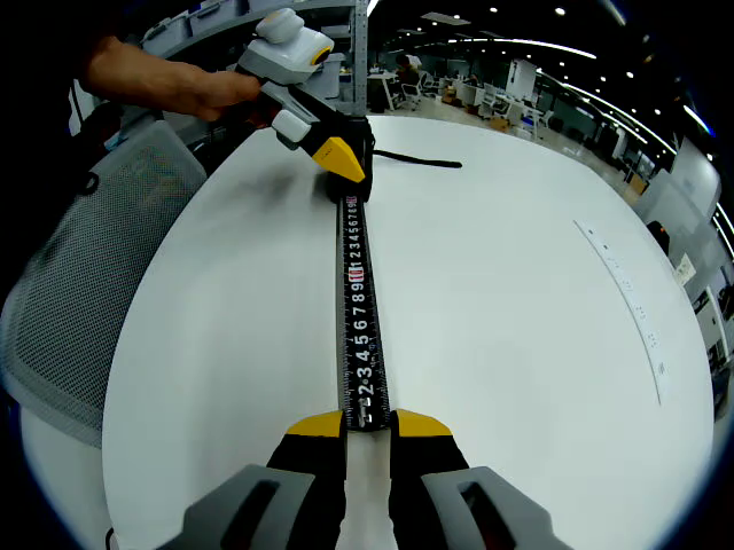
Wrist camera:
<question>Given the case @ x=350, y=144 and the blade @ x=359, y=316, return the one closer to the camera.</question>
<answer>Closer: the blade</answer>
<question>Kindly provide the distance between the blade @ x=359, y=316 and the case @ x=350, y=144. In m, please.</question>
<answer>I get 0.167 m.</answer>
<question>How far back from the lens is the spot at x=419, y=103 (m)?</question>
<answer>It's about 3.567 m away.</answer>
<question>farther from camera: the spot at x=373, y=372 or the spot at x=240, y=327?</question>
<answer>Farther: the spot at x=240, y=327</answer>
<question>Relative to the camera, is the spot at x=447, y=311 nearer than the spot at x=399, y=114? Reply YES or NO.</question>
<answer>YES</answer>
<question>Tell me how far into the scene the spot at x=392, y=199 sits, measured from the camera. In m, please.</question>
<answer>It's roughly 0.251 m from the lens.</answer>
